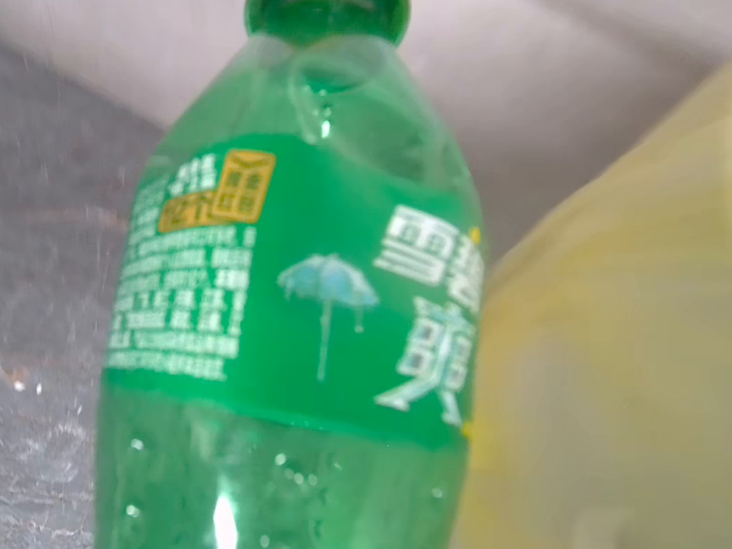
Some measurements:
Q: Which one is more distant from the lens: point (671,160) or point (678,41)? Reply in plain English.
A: Point (678,41) is deeper.
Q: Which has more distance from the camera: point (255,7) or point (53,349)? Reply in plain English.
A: That would be point (53,349).
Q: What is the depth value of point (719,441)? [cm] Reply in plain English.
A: It's 9.6 centimetres away.
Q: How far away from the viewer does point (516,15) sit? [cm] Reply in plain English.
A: Maybe 35.5 centimetres.
